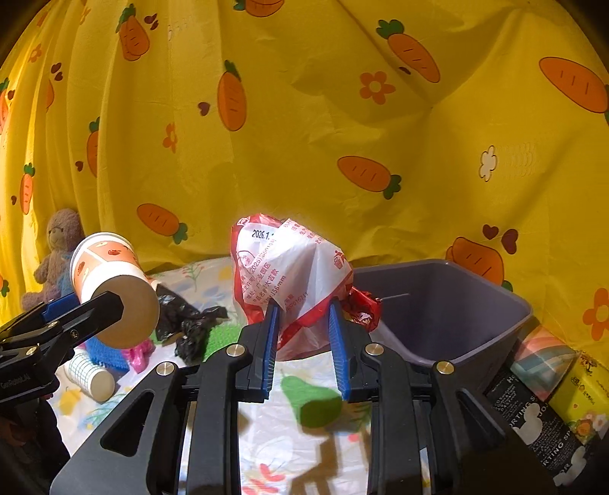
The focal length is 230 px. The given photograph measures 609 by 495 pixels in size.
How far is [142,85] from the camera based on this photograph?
1.328ft

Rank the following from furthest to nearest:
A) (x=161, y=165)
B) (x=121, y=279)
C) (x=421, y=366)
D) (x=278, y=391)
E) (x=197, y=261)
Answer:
(x=197, y=261) → (x=161, y=165) → (x=278, y=391) → (x=121, y=279) → (x=421, y=366)

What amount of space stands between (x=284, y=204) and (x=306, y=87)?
11.91 inches

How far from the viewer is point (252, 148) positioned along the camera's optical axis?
0.445 metres

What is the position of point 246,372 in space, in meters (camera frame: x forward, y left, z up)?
(0.070, 0.019, -0.042)

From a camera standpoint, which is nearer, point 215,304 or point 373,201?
point 215,304

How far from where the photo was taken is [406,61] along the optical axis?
0.347 meters

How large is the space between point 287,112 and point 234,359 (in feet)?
1.844

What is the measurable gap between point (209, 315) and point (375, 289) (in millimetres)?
280

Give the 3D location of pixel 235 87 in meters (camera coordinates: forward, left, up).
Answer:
(0.391, 0.141, 0.338)

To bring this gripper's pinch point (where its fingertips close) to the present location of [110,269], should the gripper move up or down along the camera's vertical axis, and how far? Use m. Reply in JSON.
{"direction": "up", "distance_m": 0.024}

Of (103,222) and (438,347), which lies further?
(103,222)

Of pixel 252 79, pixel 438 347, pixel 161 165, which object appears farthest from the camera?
pixel 161 165

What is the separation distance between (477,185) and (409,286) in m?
0.253

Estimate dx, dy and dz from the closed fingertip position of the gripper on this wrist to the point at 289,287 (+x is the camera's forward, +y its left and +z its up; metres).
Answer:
(-0.020, 0.008, 0.018)

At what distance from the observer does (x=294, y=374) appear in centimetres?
26.8

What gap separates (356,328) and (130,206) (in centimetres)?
66.0

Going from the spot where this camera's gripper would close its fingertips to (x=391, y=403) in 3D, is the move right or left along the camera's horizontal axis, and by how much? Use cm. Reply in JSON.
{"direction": "right", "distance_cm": 2.4}

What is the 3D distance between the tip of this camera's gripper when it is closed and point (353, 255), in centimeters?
49.0

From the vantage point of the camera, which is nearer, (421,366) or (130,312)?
(421,366)

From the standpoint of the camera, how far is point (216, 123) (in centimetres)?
40.0

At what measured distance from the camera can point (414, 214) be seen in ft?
1.845

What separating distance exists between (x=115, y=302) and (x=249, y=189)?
0.399 meters

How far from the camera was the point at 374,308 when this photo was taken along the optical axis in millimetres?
121

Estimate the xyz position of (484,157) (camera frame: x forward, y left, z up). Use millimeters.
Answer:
(330, -355, 179)

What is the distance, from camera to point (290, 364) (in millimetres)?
285

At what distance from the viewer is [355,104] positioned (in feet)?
1.533
